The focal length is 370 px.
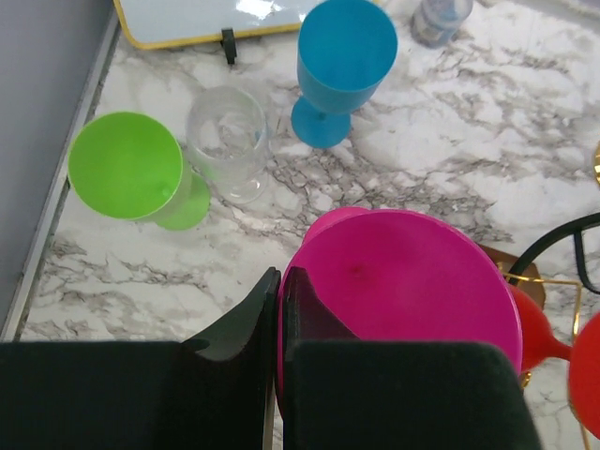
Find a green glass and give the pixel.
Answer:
(127, 169)

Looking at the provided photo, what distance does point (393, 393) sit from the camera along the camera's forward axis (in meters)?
0.031

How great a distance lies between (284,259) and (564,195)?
1.266ft

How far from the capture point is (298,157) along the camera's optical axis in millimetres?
454

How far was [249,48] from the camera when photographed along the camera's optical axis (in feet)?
1.500

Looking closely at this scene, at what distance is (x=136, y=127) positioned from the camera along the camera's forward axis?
0.286 meters

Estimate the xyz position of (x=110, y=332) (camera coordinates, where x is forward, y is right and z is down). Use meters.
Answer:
(0.416, -0.221, 0.117)

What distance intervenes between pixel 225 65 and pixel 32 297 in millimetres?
354

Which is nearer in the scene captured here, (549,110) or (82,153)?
(82,153)

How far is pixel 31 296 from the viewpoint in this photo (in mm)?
415

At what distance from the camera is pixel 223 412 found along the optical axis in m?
0.049

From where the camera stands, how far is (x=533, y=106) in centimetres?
49.4

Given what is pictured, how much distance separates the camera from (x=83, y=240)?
42.0 cm

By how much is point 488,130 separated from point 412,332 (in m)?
0.417

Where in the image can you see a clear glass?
[227,141]

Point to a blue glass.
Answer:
(345,56)

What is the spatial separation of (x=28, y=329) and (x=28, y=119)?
0.759 feet

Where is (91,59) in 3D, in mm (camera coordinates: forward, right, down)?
(466, -272, -218)

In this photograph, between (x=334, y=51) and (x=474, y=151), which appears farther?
(x=474, y=151)

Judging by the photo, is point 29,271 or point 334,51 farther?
point 29,271

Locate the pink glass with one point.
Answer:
[403, 282]
